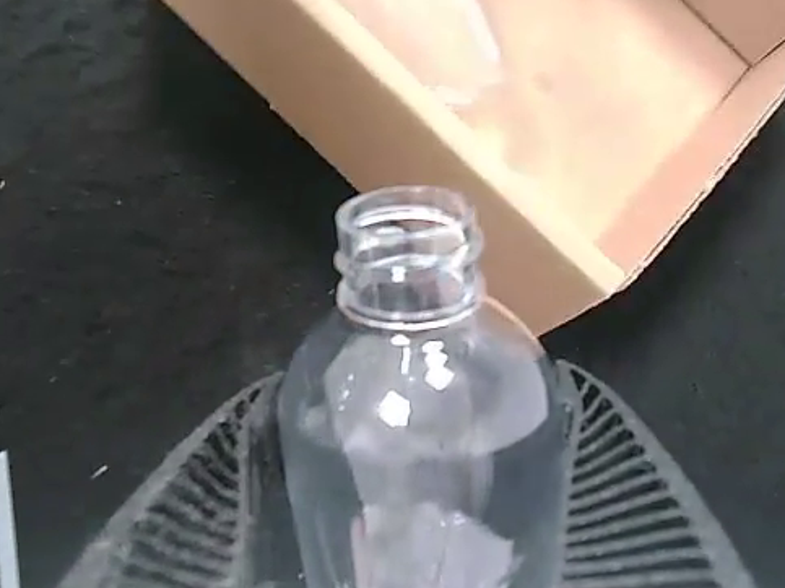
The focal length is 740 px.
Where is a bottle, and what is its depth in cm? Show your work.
Pixel: (425, 415)
Edge pixels: (281, 442), (566, 442)
Size in the image = 566 - 281 = 285 px
Real size ≈ 4.4 cm
Distance = focal length · real size / size in the image = 740 · 4.4 / 285 = 11.4 cm
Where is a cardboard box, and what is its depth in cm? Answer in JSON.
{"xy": [720, 8], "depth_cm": 25.7}
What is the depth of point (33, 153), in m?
0.196
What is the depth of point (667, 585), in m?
0.084
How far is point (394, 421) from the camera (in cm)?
10.5
